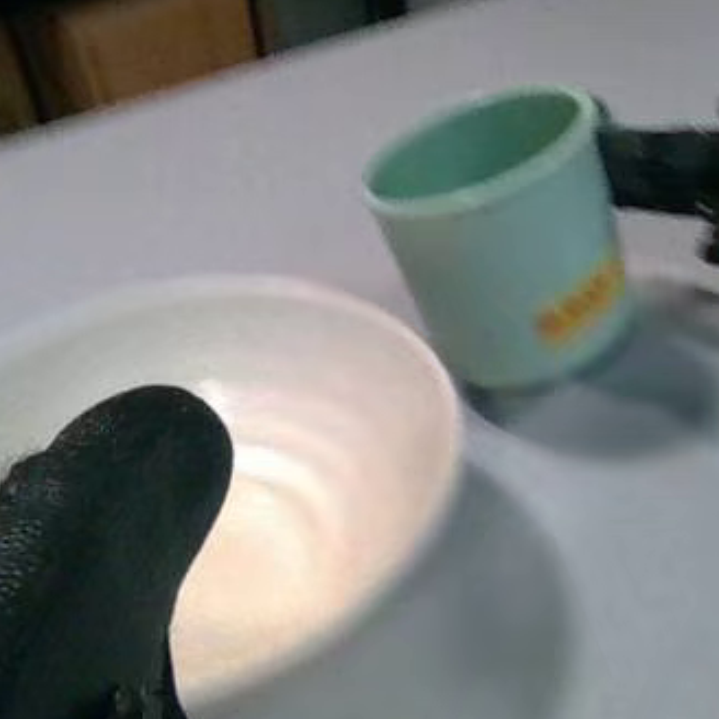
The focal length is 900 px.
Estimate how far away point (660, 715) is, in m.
0.233
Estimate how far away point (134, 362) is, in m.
0.292
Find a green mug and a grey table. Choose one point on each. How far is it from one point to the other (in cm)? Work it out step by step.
Green mug: at (505, 231), depth ≈ 28.2 cm
Grey table: at (634, 715), depth ≈ 23.4 cm
Offset across the image ≈ 13.6 cm
Depth offset = 28.2 − 23.4 = 4.8 cm
Total distance = √(offset across the image² + depth offset²) = √(13.6² + 4.8²) = 14.4 cm
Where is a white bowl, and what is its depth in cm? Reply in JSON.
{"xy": [297, 428], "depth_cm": 28.8}
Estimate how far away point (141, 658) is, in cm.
7.8
